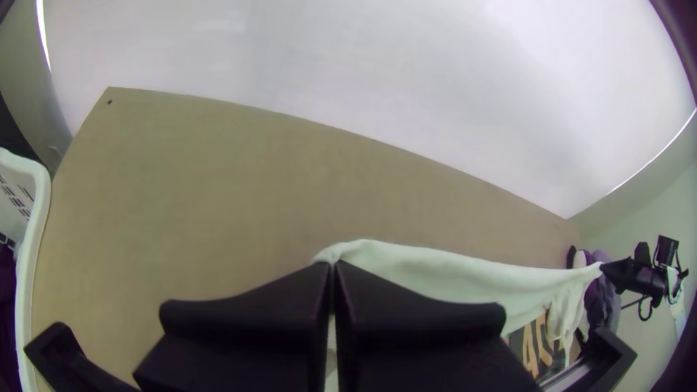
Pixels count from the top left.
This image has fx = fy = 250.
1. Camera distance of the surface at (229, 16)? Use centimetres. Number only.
24.8
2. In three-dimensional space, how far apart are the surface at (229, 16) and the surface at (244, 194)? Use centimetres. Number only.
25.0
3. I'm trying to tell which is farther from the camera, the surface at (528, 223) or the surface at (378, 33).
surface at (528, 223)
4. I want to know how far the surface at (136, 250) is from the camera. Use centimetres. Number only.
15.5
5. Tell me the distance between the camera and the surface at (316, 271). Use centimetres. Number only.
8.5
